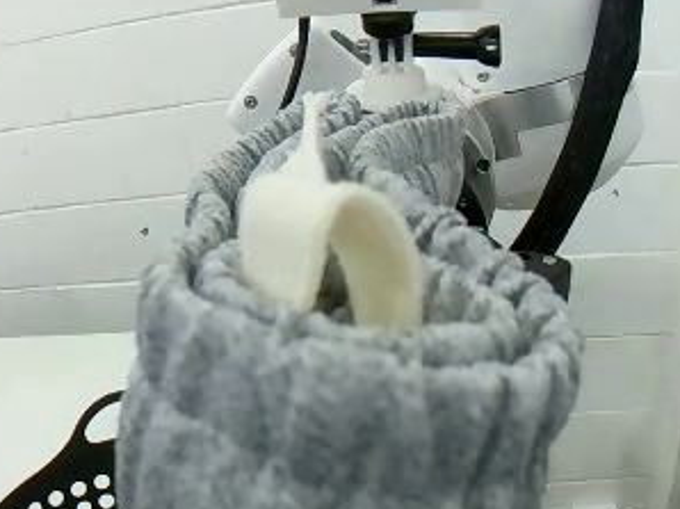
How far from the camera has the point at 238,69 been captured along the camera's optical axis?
170.1 cm

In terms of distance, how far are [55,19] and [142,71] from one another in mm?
227

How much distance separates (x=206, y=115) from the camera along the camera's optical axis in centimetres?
172.4

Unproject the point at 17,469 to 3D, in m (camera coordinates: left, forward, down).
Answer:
(0.438, 1.038, 0.292)

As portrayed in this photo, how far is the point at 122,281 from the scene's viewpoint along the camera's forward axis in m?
1.825

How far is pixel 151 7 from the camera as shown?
1.663 metres

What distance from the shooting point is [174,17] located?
65.84 inches

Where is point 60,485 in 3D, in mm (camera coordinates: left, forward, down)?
(237, 657, 197)

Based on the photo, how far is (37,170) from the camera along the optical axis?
69.02 inches

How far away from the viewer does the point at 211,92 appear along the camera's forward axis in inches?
67.41

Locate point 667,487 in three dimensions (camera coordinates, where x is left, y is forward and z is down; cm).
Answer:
(-81.9, 186.4, 53.7)

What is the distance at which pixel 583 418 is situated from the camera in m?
1.870

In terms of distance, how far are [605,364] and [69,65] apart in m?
1.361

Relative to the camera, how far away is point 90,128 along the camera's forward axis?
173.0 centimetres
